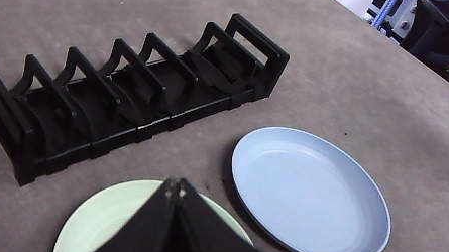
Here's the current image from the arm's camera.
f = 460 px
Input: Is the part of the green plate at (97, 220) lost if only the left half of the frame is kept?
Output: no
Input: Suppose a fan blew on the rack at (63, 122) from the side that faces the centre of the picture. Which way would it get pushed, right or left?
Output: left
